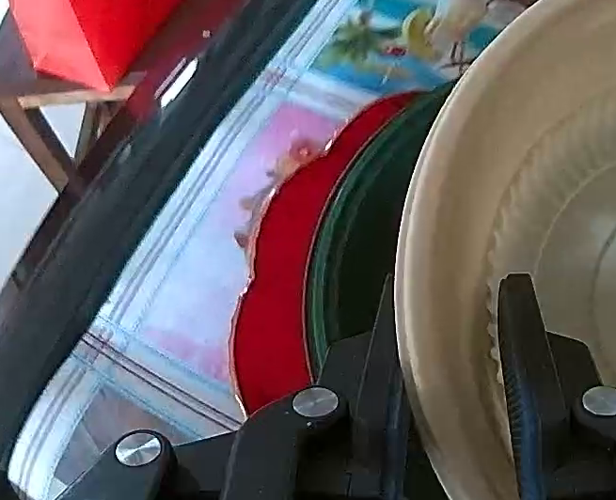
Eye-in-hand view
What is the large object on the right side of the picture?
It is a cream-coloured bowl or deep dish with a ridged pattern inside.

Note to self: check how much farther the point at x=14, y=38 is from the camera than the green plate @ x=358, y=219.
by 524 mm

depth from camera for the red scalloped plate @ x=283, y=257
182 mm, roughly.

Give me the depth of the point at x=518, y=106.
It's about 109 mm away.

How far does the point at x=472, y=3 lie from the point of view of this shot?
Looks like 283 mm.

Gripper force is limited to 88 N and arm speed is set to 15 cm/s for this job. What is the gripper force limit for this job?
The gripper force limit is 88 N.

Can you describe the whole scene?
A black gripper is at the rim of a cream-coloured bowl, with a dark green plate and a red scalloped plate partly hidden behind it. They are over a table with a patterned cloth that has pictures on it. A bright red object rests on a wooden piece of furniture in the background.

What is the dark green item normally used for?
It looks like a plate, which is normally used for serving or holding food.

